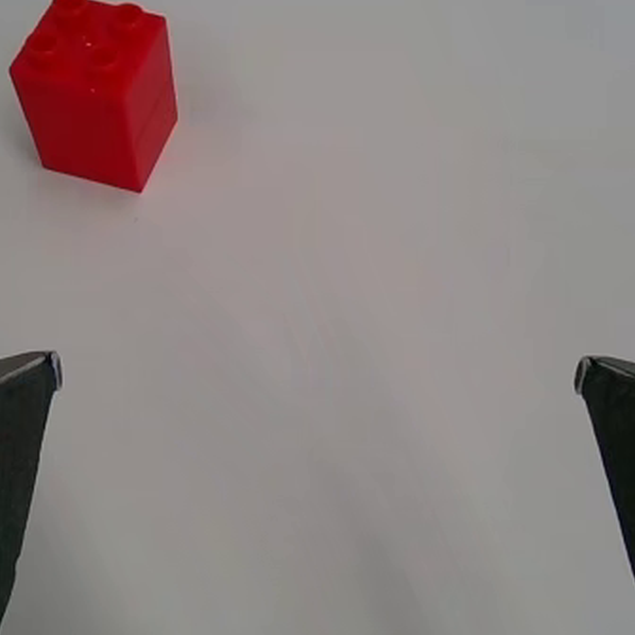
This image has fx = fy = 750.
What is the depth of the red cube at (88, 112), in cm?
20.1
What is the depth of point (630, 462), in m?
0.09
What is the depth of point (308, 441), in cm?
17.1
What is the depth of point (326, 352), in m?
0.18
